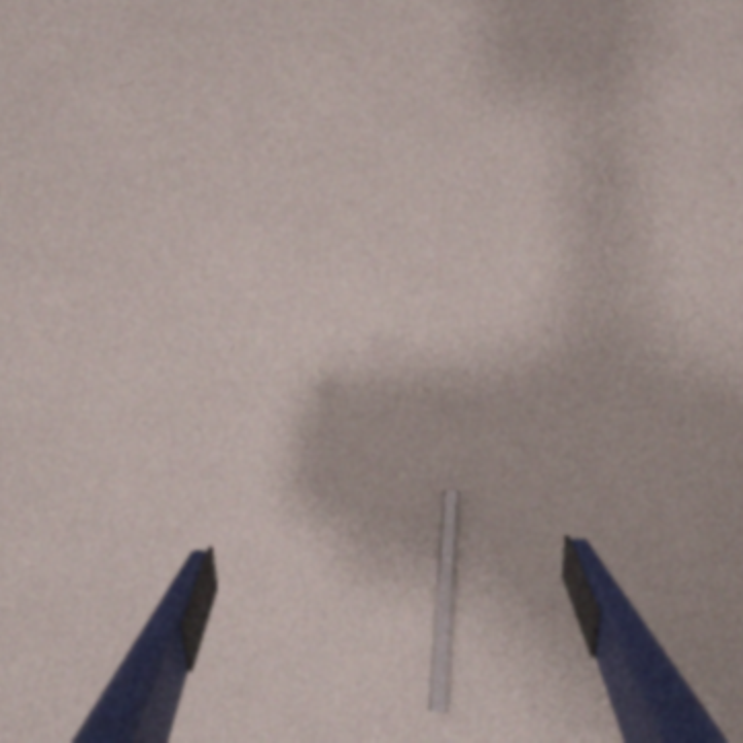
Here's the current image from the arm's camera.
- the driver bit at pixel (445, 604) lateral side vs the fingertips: right
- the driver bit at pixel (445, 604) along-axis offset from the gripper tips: 1.7 inches
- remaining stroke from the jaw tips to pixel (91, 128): 7.5 inches
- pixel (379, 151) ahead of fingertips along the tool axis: 6.5 inches
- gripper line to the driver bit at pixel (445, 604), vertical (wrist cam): 1.9 inches down
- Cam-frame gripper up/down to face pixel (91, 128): up
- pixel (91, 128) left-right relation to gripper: left
